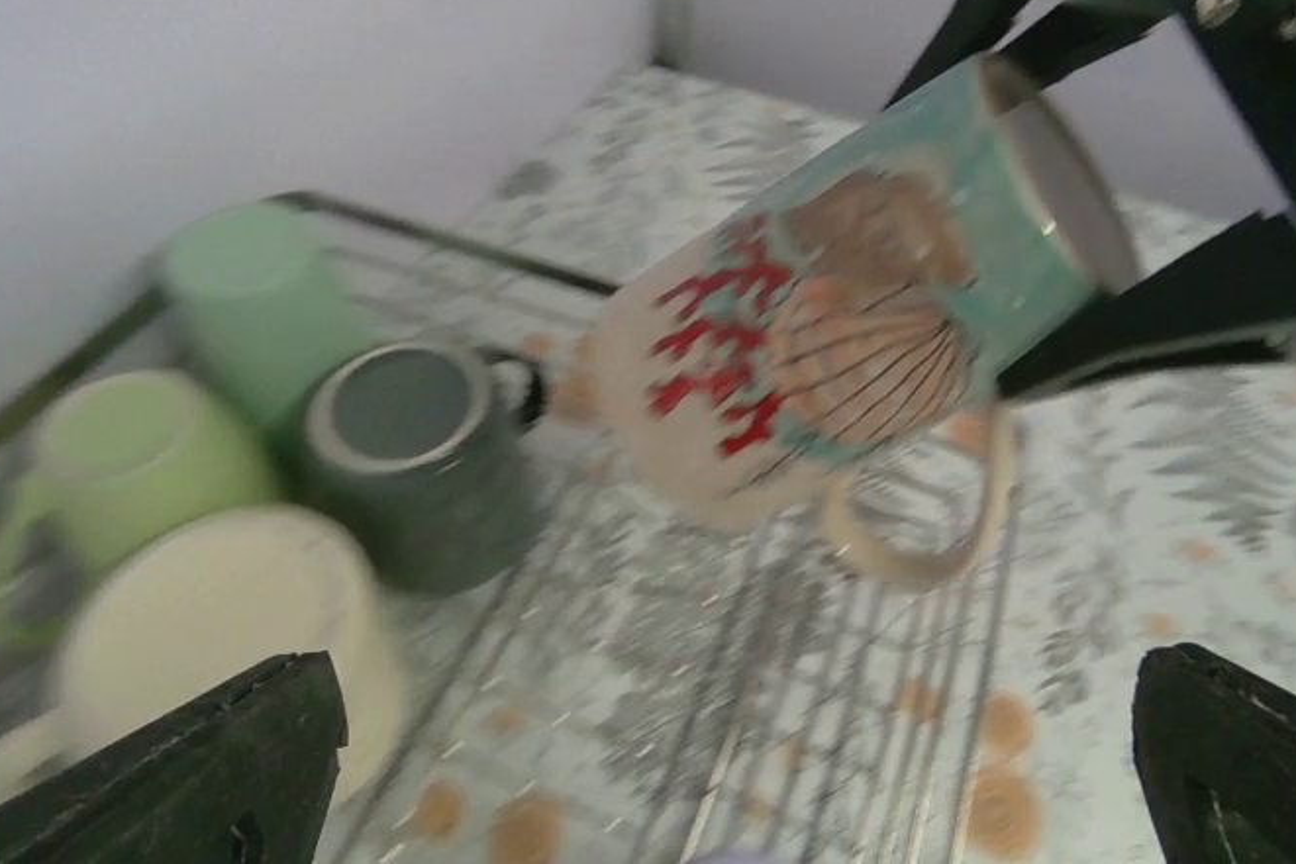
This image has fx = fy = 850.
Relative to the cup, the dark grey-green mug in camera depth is farther.
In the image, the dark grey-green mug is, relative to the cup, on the left.
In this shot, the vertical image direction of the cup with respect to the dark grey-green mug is up.
